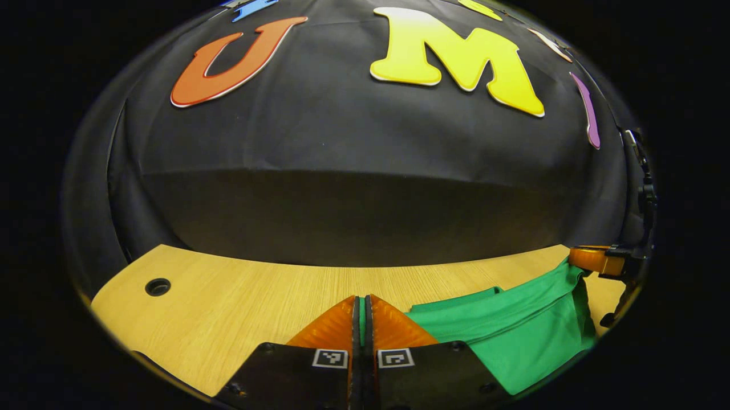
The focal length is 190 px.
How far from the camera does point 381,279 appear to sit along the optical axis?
24.0 cm

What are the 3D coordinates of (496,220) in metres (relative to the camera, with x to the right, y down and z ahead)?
(0.215, 0.022, 0.242)

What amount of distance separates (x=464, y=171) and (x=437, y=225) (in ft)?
0.302

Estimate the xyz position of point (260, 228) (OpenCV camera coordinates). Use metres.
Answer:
(-0.146, 0.032, 0.225)

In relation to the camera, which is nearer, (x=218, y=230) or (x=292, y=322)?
(x=292, y=322)

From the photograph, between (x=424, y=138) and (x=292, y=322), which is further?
(x=424, y=138)

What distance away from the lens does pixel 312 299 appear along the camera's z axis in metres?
0.193

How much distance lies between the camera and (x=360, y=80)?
0.174 m

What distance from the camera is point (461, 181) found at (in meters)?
0.214

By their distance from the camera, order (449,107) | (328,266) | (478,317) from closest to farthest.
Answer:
(478,317), (449,107), (328,266)

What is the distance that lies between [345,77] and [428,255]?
309 millimetres

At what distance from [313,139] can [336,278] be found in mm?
209

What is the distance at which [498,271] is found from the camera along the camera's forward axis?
23.1 centimetres

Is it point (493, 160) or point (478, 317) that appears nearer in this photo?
point (478, 317)

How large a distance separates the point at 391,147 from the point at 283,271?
0.802 feet

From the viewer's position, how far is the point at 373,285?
0.229 m

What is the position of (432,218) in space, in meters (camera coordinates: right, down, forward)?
(0.091, 0.015, 0.234)

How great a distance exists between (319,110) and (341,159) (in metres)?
0.076

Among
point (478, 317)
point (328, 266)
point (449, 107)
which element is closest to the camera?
point (478, 317)

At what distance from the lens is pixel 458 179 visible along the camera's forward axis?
8.37 inches

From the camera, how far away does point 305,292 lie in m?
0.203

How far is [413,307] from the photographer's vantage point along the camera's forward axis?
0.186m

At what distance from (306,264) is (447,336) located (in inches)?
8.71
